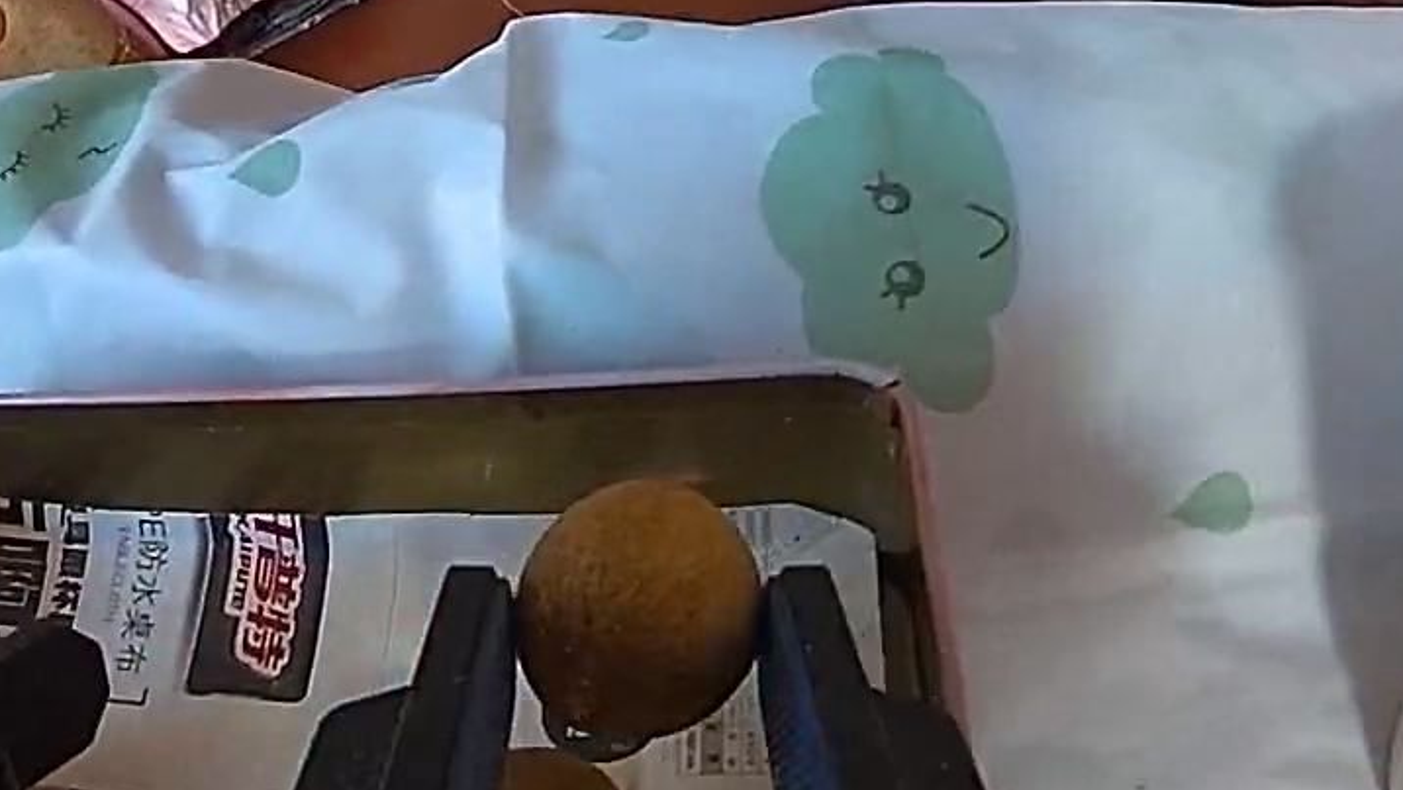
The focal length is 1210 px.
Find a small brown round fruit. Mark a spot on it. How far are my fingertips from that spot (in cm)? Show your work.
Where the fingertips would meet: pixel (633, 626), depth ≈ 12.9 cm
Small brown round fruit: pixel (637, 592), depth ≈ 11.1 cm
Forward = object depth - fingertip depth = 11.1 - 12.9 = -1.8 cm
Right of the fingertips ≈ 0.0 cm
Down from the fingertips ≈ -0.9 cm
Total distance = sqrt(forward^2 + right^2 + down^2) = sqrt((-1.8)^2 + 0.0^2 + (-0.9)^2) = 2.0 cm
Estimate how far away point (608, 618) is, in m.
0.110
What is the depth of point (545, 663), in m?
0.113
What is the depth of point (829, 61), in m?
0.215
